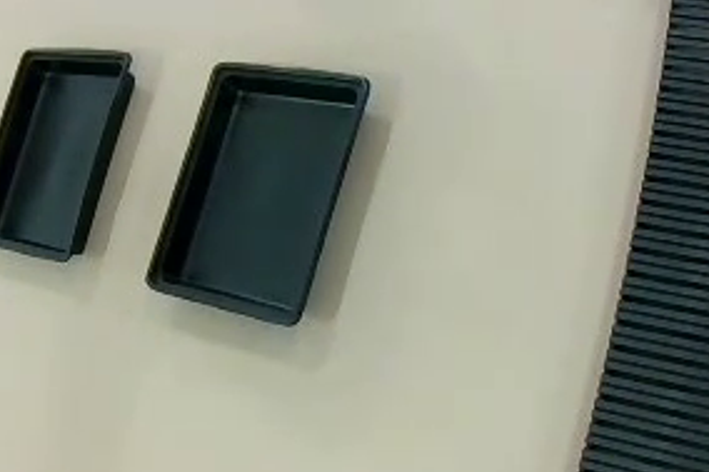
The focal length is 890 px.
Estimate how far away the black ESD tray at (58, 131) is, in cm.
81.4
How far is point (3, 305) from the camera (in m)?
0.79
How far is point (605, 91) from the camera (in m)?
0.59
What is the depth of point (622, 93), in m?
0.58
